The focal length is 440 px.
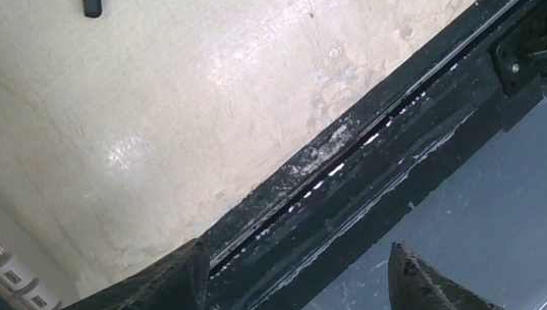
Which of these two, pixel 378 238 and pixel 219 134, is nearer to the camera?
pixel 219 134

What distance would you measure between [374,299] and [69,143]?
0.365m

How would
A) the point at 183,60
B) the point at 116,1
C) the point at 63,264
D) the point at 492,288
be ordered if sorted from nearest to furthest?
the point at 116,1, the point at 183,60, the point at 63,264, the point at 492,288

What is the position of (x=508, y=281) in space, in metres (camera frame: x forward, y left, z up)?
(0.613, -0.355, -0.191)

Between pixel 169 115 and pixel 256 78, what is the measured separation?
0.241 ft

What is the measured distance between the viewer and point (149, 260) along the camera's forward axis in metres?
0.381

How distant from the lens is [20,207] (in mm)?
326

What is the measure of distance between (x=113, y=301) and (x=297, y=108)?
301mm

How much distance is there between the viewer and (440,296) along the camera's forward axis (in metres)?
0.090

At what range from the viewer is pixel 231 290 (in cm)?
42.1

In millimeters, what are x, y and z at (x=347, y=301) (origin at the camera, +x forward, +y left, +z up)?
(486, -85, -167)

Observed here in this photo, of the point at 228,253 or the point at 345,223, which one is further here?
the point at 345,223

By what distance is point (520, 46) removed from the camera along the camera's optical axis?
0.442 meters

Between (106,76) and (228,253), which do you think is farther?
(228,253)

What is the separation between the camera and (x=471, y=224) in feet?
1.727

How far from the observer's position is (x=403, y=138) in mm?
435

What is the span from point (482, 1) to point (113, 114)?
35.3 cm

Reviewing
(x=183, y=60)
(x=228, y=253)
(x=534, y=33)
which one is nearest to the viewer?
(x=183, y=60)

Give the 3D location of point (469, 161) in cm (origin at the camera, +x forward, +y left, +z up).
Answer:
(48.2, -22.5, -0.7)

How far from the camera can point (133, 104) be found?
329 mm

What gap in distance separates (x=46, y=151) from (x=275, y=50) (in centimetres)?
18.1

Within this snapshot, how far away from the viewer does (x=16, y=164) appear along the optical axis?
1.033 ft

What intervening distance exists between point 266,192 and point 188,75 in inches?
4.95
